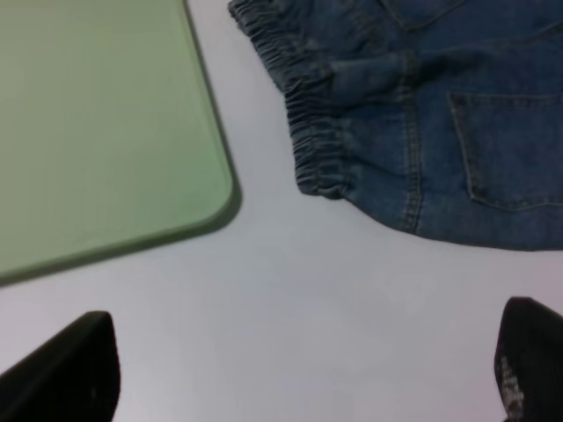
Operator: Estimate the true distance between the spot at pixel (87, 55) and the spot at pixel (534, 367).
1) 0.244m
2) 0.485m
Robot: 2
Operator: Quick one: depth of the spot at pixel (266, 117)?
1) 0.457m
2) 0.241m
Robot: 1
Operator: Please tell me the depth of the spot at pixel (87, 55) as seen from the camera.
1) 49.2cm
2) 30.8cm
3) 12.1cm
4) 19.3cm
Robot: 1
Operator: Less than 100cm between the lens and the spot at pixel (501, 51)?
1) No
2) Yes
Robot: 2
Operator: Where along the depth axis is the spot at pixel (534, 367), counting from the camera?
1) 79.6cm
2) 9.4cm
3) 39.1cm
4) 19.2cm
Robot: 2
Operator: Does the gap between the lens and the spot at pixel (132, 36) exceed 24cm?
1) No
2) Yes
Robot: 2
